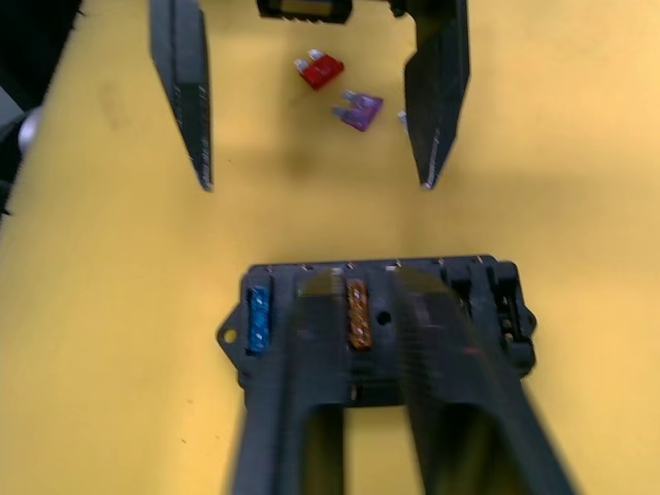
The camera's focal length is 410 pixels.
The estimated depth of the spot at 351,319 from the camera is 12.1 cm.
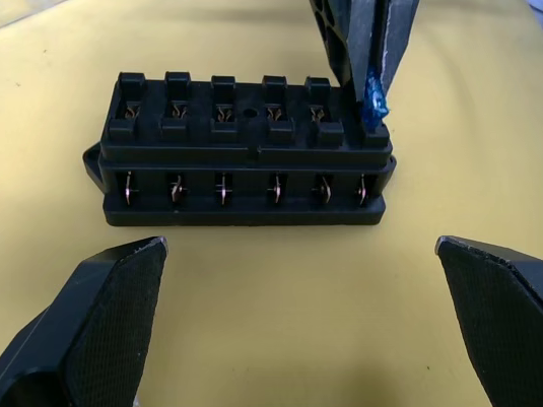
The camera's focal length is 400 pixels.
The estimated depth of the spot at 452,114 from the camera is 17.9 cm.
